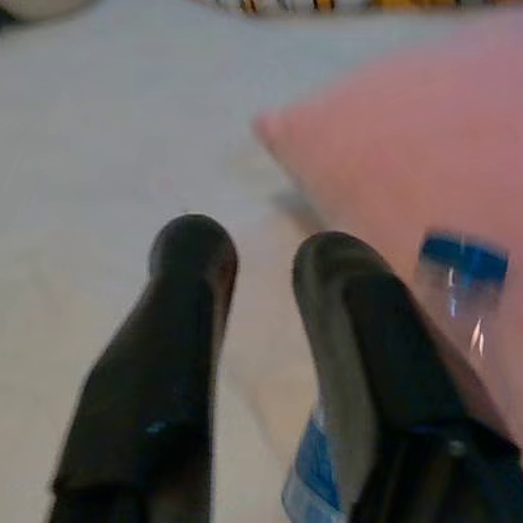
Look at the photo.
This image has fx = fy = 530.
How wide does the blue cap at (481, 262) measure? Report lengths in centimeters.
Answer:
1.1cm
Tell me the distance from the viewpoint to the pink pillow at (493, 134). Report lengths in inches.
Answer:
8.8in
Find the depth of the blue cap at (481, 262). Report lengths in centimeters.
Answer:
17.7cm
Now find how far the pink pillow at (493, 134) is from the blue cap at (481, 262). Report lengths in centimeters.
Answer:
7.5cm
